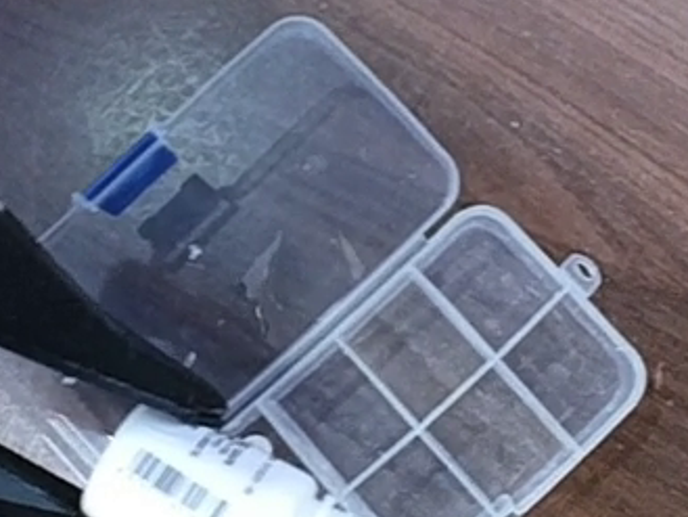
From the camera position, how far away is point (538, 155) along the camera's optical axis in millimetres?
191

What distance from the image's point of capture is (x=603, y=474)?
0.17m

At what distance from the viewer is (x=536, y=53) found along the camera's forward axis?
0.20m

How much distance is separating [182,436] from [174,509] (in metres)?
0.01

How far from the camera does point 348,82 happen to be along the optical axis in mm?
202

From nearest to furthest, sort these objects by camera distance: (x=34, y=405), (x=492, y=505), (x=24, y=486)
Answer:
(x=24, y=486) → (x=492, y=505) → (x=34, y=405)

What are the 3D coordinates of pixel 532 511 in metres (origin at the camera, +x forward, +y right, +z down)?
(0.174, 0.050, 0.066)

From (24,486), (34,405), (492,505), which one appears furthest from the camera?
(34,405)

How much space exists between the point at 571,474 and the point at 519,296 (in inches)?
1.93

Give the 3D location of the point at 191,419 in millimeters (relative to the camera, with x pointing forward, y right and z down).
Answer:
(138, -30, 33)

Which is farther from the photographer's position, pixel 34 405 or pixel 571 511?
pixel 34 405

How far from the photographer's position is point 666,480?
0.560 feet

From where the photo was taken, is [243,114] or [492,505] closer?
[492,505]

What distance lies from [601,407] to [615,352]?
0.56 inches

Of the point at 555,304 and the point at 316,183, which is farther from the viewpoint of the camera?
the point at 316,183

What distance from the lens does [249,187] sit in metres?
0.20

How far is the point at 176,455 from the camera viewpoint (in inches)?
5.14

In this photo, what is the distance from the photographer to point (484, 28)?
200 millimetres

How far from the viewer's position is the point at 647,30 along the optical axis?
19.3cm

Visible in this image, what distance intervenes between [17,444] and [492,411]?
0.14 m

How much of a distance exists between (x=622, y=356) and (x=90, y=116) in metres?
0.17

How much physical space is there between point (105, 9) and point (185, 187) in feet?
0.24

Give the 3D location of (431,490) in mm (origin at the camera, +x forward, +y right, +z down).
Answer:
(176, 23, 59)
